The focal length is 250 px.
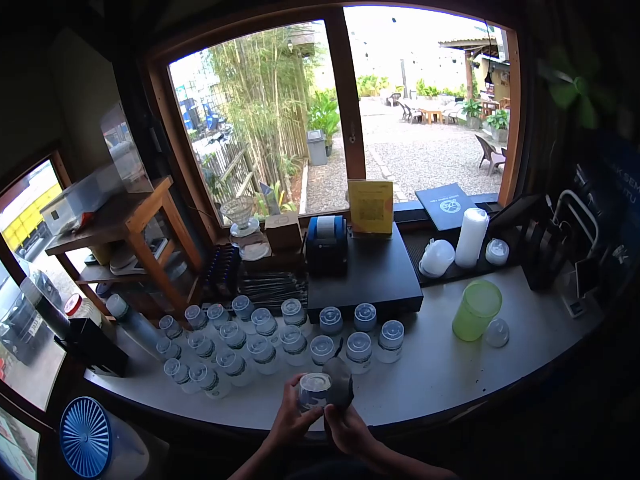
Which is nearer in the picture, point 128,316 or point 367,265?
point 128,316

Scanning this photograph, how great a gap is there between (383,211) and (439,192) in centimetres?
45.6

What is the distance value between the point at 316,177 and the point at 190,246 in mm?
3487

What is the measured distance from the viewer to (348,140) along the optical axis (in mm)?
842

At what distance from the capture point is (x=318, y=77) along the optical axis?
586.2 centimetres

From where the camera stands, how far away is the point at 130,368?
0.607 metres

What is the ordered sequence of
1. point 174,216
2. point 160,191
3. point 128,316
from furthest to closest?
point 174,216 > point 160,191 > point 128,316

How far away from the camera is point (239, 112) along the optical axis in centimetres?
276.9

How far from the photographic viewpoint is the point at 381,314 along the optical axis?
67.1cm

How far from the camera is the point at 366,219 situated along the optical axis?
874 mm

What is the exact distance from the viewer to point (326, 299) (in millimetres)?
693

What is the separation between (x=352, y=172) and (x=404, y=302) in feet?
1.709

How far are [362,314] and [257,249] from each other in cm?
45.1

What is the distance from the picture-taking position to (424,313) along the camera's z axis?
2.358 ft

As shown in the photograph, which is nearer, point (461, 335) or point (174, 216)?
point (461, 335)

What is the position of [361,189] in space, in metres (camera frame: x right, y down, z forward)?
(0.138, -0.166, 0.799)

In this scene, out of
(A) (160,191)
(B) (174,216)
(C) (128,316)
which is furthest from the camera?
(B) (174,216)

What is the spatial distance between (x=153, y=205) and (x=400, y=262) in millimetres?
804

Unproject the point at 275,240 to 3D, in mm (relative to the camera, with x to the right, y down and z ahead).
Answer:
(-160, 0, 882)

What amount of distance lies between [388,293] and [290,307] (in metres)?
0.282

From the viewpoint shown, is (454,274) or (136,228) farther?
(454,274)

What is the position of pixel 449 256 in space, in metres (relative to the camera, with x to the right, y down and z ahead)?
(0.430, 0.055, 0.734)

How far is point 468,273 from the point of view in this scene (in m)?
0.811
